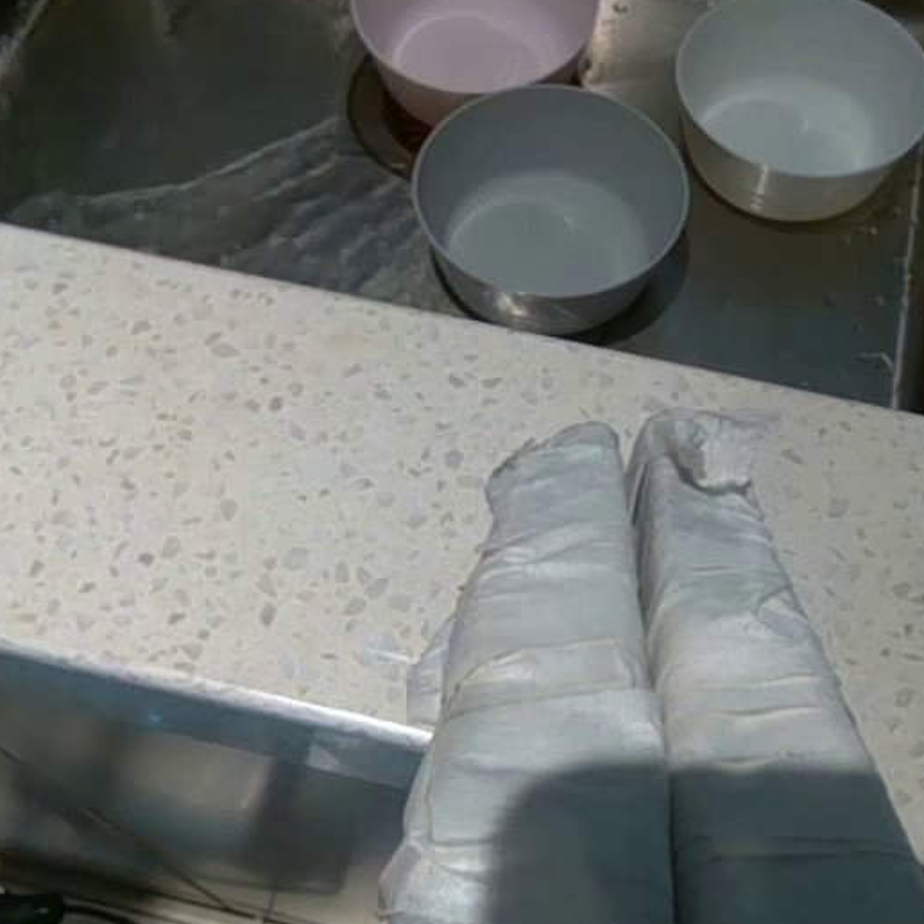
**Question:** Confirm or deny: the grey-white bowl seen at x=550, y=188 is wider than 8 cm. Reply YES or NO.
**Answer:** YES

**Question:** How far does the white bowl seen at x=804, y=81 sit from the grey-white bowl seen at x=550, y=188?
**Answer:** 14.5 cm

